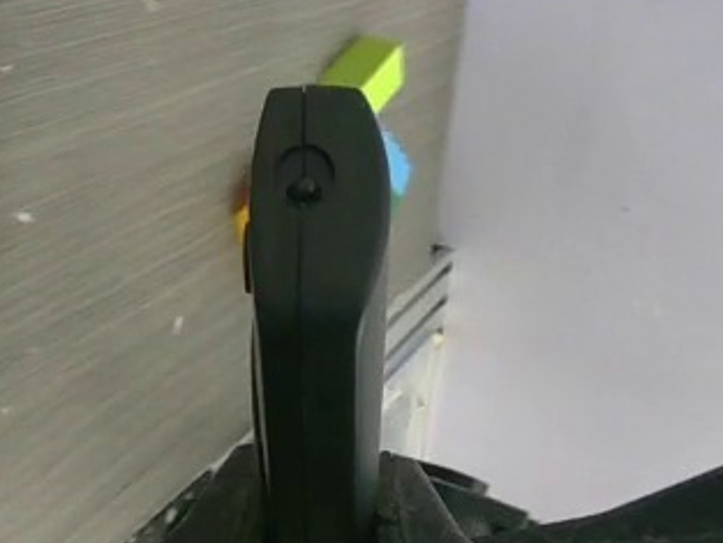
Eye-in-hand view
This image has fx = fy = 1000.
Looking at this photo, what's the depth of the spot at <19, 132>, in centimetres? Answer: I'd say 32.6 cm.
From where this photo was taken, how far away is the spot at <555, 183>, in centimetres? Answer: 76.6 cm.
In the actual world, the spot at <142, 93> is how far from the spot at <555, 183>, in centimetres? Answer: 44.6 cm
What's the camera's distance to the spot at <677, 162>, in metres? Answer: 0.726 m or so.
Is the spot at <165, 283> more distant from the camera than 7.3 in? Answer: yep
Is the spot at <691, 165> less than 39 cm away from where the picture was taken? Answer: nope
